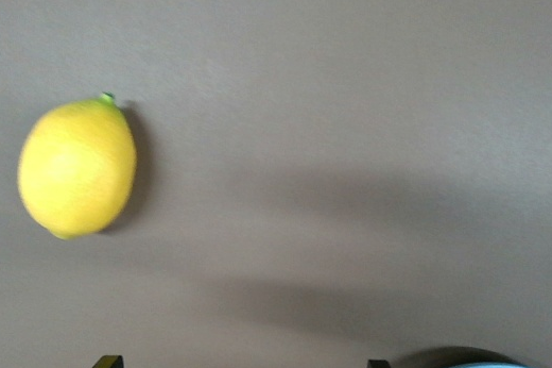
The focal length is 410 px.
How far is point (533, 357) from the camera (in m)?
0.31
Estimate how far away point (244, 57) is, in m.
0.27
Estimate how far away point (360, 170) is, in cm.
28.4
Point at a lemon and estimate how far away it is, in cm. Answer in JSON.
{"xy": [79, 154], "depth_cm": 22.4}
